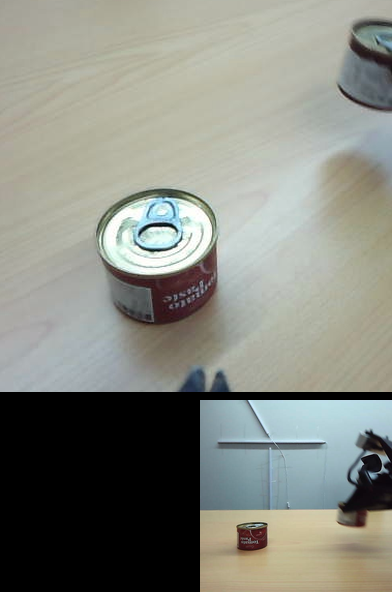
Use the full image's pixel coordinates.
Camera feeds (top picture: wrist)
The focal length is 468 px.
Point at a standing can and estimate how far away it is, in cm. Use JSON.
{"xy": [161, 255], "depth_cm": 20.3}
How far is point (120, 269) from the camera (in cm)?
19.8
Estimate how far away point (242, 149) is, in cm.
32.5
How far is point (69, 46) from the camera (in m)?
0.431
